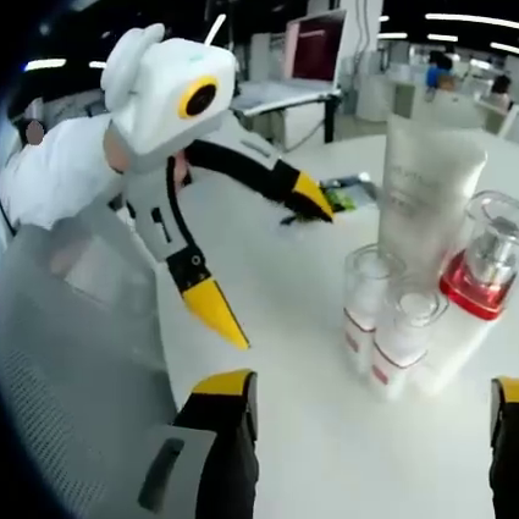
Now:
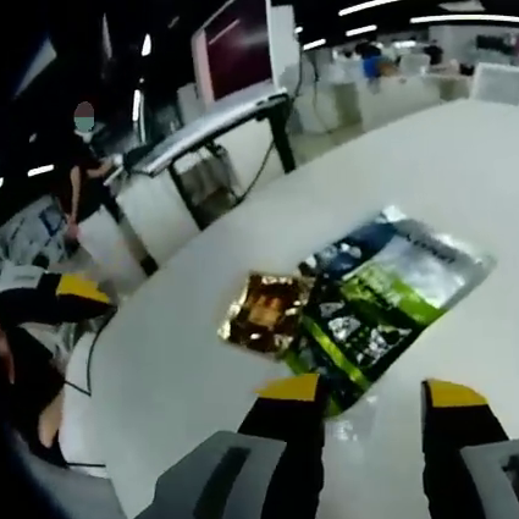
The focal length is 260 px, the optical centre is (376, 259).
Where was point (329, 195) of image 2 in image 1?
[339, 161]
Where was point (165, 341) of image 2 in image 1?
[231, 196]
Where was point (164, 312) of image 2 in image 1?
[232, 185]
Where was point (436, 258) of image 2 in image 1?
[370, 196]
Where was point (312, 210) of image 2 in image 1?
[327, 165]
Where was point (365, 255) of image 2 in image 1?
[340, 187]
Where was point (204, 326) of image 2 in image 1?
[256, 194]
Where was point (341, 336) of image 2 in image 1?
hidden
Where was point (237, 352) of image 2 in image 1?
[270, 203]
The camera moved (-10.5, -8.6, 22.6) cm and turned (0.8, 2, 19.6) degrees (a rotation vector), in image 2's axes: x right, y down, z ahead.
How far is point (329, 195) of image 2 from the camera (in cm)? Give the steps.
Match in image 1: (339, 161)
Lens distortion: too large to triangulate
Depth by eye: about 30.2 cm
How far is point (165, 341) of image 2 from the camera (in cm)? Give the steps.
Match in image 1: (231, 196)
Lens distortion: too large to triangulate
Depth by eye: about 16.8 cm
